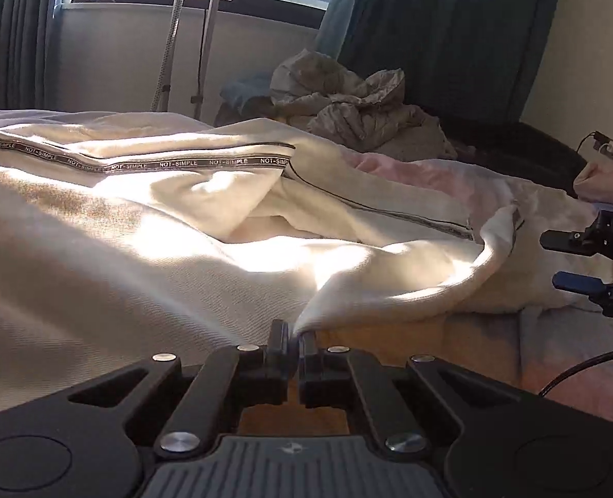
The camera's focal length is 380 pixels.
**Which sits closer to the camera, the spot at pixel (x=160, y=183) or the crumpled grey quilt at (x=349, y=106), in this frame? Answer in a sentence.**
Of the crumpled grey quilt at (x=349, y=106) and the spot at pixel (x=160, y=183), the one nearer the lens is the spot at pixel (x=160, y=183).

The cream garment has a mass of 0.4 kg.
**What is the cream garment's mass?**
0.4 kg

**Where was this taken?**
On a bed in a bedroom

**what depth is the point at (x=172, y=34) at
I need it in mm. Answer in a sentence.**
Seen from the camera, the point at (x=172, y=34) lies at a depth of 1094mm.

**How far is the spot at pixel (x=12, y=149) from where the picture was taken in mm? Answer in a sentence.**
Measured from the camera, the spot at pixel (x=12, y=149) is 309mm away.

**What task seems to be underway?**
A gripper is handling a cream garment on a bed, perhaps to fold it.

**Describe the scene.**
A black gripper pinches a fold of a cream garment with dark lettered tape, spread over a pastel bed. Behind it are a crumpled grey quilt, dark curtains and pale poles by a wall. Part of another gripper and a hand show at the right edge.

